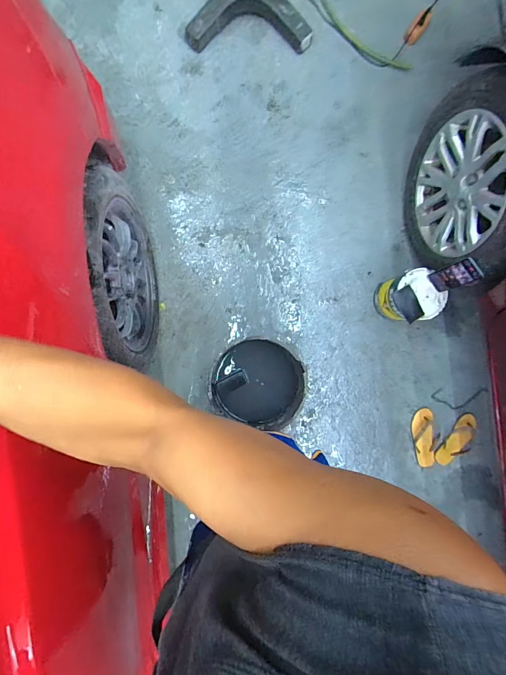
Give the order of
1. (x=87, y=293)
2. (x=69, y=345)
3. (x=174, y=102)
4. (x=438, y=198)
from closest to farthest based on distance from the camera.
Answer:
1. (x=69, y=345)
2. (x=87, y=293)
3. (x=438, y=198)
4. (x=174, y=102)

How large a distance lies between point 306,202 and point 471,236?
0.591 metres

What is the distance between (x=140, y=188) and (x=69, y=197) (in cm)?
72.6

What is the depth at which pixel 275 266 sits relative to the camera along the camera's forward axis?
1.300m

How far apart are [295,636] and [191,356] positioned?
3.801ft

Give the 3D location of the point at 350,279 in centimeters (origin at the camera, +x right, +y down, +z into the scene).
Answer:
(39.4, -23.4, 134.9)

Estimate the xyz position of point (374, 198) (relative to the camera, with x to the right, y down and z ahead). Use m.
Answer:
(0.485, -0.556, 1.331)

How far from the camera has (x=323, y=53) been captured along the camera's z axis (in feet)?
4.292

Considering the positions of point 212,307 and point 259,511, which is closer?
point 259,511

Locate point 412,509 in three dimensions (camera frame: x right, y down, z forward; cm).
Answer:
(9.4, 10.2, 19.7)

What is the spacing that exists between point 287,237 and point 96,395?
1145 millimetres

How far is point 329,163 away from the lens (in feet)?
4.387

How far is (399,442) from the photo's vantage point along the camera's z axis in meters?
1.365

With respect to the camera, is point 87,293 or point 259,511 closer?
point 259,511

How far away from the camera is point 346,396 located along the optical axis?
4.402 feet

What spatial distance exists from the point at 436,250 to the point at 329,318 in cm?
44.7

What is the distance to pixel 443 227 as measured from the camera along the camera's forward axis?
114.9 cm

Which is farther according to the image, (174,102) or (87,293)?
(174,102)

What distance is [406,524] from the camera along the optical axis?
0.187m

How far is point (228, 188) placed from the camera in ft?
4.260

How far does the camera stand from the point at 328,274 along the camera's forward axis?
133.1 centimetres

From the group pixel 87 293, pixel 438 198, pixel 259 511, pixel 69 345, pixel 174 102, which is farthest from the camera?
pixel 174 102

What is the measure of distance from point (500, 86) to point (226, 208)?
0.875 meters
